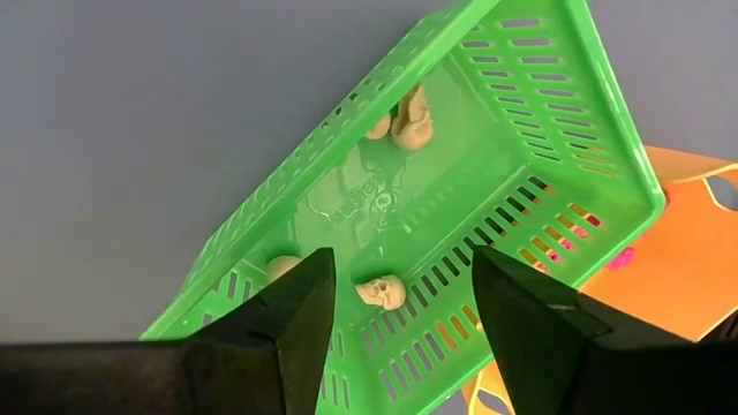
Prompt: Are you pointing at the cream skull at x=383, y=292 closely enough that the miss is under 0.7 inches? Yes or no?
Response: no

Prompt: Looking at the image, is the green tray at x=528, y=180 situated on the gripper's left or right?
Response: right

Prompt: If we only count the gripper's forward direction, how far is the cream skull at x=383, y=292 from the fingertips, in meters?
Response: 0.054 meters

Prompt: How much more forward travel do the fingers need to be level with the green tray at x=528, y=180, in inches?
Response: 2.9 inches

